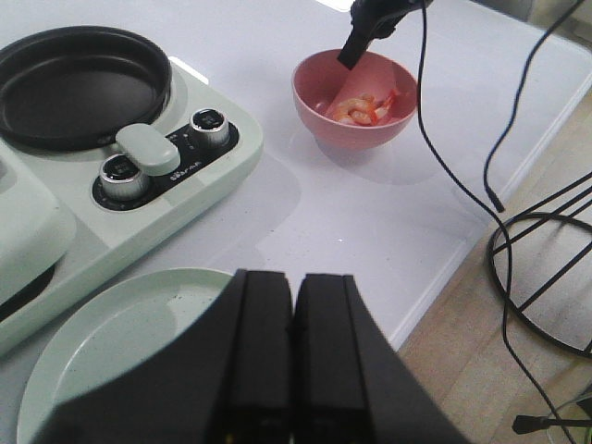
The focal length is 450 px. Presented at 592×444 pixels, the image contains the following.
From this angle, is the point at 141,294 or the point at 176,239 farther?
the point at 176,239

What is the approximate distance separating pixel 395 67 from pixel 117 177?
1.047 ft

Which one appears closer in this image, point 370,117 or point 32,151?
point 32,151

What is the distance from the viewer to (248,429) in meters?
0.07

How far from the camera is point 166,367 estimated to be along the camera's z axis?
7.3 centimetres

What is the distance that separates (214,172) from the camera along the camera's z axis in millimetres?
377

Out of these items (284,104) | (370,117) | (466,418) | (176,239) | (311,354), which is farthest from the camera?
(466,418)

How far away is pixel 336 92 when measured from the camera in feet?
1.73

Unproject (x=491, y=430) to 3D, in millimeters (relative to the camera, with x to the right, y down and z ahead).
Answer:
(457, 537, 1073)

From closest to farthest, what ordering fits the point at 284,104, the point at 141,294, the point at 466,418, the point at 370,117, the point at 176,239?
the point at 141,294 < the point at 176,239 < the point at 370,117 < the point at 284,104 < the point at 466,418

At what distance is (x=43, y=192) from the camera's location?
0.28 m

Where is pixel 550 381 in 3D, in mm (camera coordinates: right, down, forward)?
(646, 459, 1163)

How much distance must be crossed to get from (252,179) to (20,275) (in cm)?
22.7

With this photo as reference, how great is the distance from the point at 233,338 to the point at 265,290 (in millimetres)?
21

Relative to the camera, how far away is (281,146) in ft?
1.61

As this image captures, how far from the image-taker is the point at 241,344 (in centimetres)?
8.4

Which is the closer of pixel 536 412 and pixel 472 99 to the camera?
pixel 472 99

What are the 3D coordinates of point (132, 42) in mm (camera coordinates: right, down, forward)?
(-165, -161, 461)

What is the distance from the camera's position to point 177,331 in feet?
1.12

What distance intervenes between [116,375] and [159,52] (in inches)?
11.70

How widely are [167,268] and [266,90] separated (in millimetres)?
264

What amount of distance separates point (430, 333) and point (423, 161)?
85.6cm

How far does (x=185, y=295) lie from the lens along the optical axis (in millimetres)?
363
